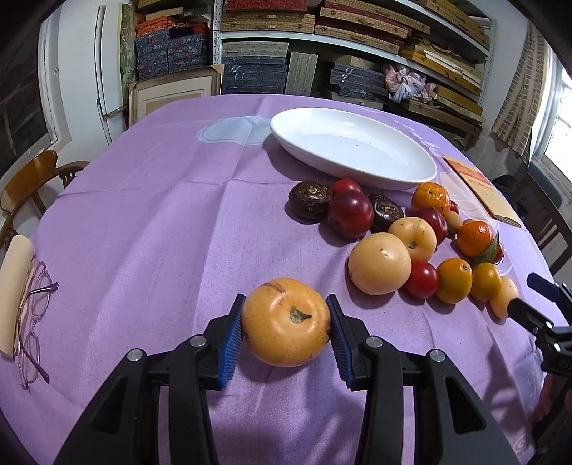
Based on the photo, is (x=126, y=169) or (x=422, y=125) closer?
(x=126, y=169)

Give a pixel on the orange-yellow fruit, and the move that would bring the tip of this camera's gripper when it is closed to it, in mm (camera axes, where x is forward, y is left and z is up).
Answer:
[286,322], offset (-39, 0, 0)

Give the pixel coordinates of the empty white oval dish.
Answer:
[411,175]

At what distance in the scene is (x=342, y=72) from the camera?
100.7 centimetres

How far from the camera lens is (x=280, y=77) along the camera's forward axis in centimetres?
106.2

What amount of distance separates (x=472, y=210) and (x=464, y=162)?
0.316m

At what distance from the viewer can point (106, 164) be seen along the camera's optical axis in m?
0.268

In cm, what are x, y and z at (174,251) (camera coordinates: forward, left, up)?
(16.6, 9.4, -0.6)

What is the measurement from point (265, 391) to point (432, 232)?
0.172 m

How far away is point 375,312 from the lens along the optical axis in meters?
0.146

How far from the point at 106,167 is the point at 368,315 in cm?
41.7

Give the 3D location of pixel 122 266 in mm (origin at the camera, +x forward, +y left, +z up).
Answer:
(150, 142, -20)

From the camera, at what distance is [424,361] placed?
6.3 cm

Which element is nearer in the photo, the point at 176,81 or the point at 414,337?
the point at 414,337

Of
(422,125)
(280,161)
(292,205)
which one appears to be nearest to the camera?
(292,205)

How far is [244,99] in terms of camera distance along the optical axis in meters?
0.516

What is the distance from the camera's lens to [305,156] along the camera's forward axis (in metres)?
0.227

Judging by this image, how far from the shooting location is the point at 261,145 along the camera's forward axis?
303 mm

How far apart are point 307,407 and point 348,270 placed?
10.6cm
